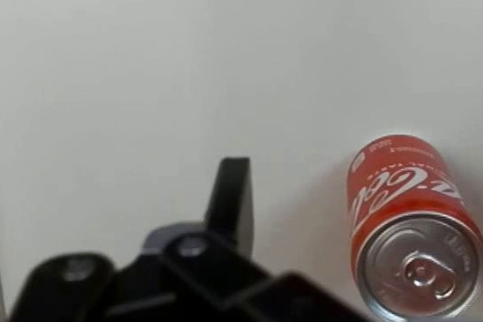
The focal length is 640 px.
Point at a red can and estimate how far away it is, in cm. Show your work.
Pixel: (401, 184)
Edges: (351, 231), (476, 225)
Span in pixels = sqrt((476 - 351)**2 + (231 - 225)**2) = 125 px
Actual span ~ 5.2 cm
Distance from the camera = focal length * actual span / span in pixels = 640 * 5.2 / 125 = 26.6 cm
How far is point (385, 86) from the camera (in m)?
0.35
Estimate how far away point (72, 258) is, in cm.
11.2
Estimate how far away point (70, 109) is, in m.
0.36
